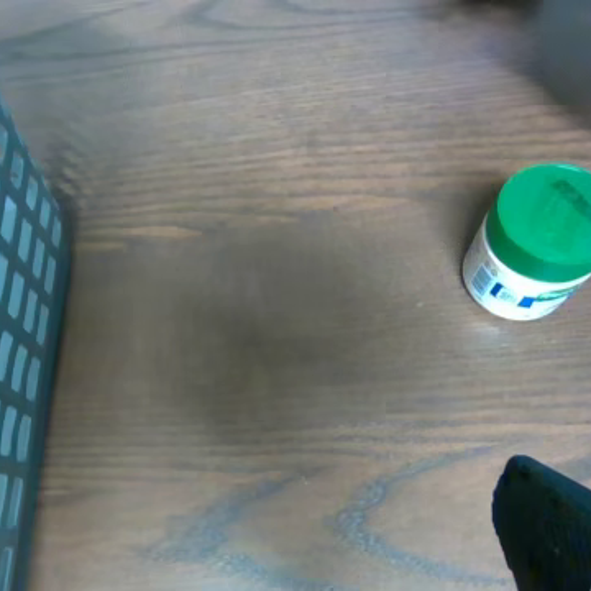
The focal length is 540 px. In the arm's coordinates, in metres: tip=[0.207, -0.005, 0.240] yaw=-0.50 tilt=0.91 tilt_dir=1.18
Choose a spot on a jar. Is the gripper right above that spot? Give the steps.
Jar: pixel (550, 232)
Going straight down, the gripper lands at: (286, 532)
Offset right in the picture ≈ 0.152 m
Offset up in the picture ≈ 0.147 m
Picture right, in the arm's axes = (cos(yaw), sin(yaw)) = (cos(-0.50), sin(-0.50)) = (0.878, -0.479)
Picture up, in the arm's axes = (-sin(yaw), cos(yaw)) = (0.479, 0.878)
Move = offset right × picture right + offset up × picture up = 0.152 × (0.878, -0.479) + 0.147 × (0.479, 0.878) = (0.204, 0.056) m
Goal = tip + move = (0.207, -0.005) + (0.204, 0.056) = (0.411, 0.051) m
Distance to move = √(0.204² + 0.056²) = 0.212 m
Lined up (within 0.02 m)? 0.212 ≥ 0.02, so no
